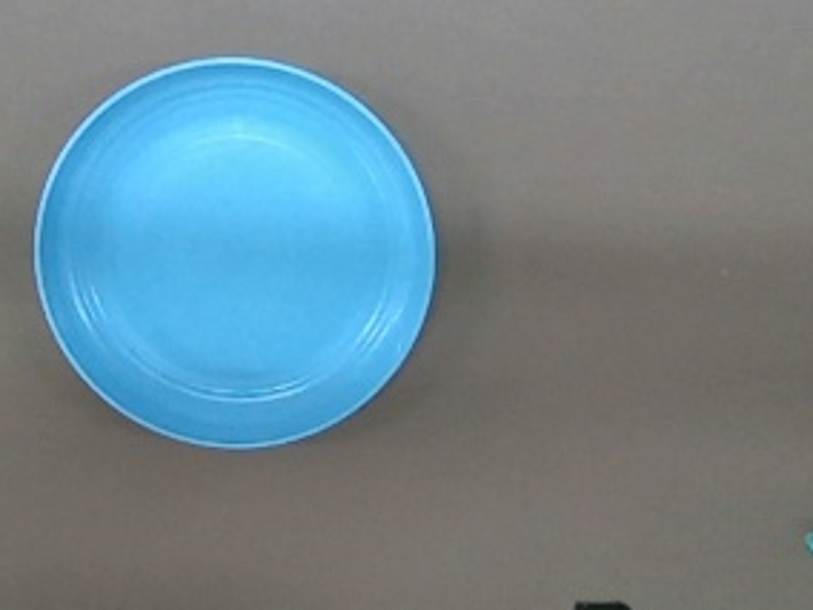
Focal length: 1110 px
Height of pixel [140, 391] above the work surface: 1.5cm
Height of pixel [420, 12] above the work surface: 0.0cm
